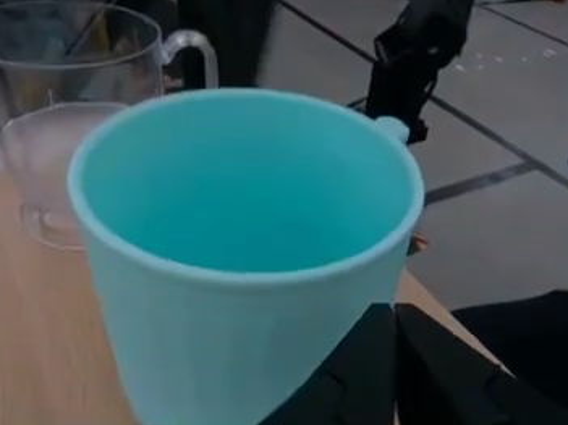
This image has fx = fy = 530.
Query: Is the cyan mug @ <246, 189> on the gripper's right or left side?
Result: left
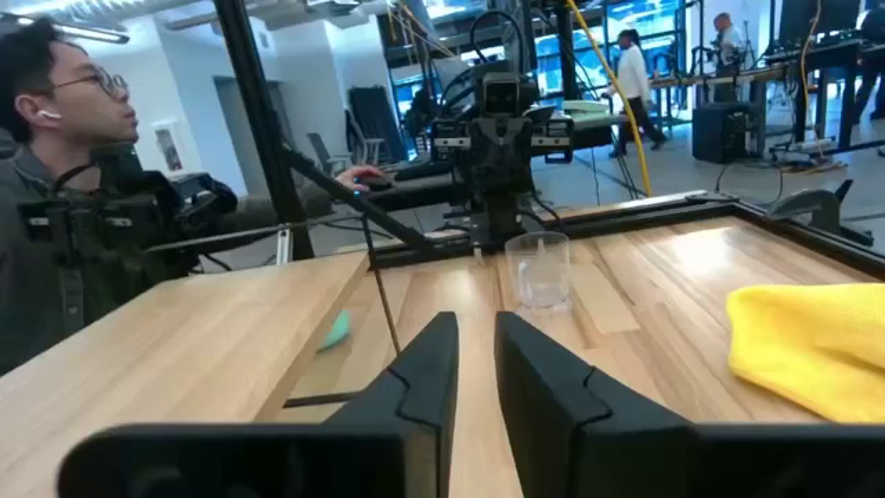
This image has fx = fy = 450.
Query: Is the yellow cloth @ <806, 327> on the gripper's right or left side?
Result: right
